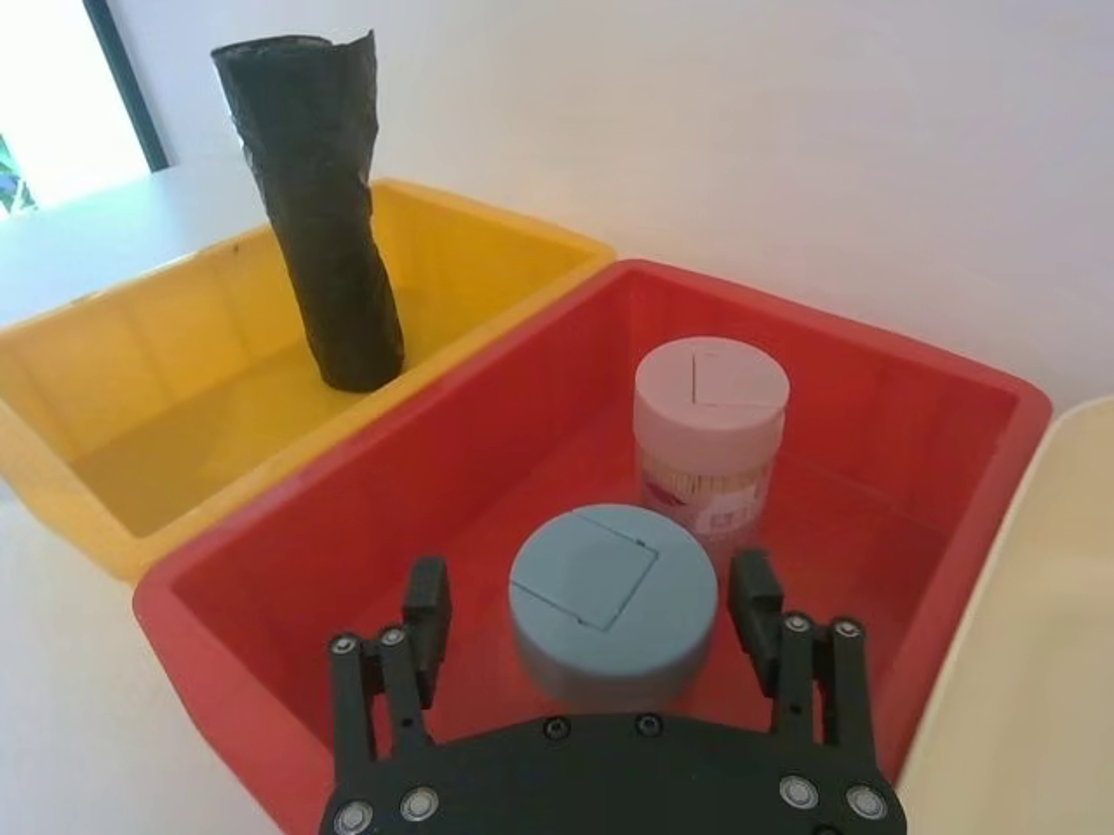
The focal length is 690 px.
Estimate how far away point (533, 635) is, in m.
0.149
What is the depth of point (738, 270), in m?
0.377
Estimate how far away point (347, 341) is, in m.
0.335
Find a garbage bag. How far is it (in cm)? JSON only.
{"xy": [300, 91], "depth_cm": 25.8}
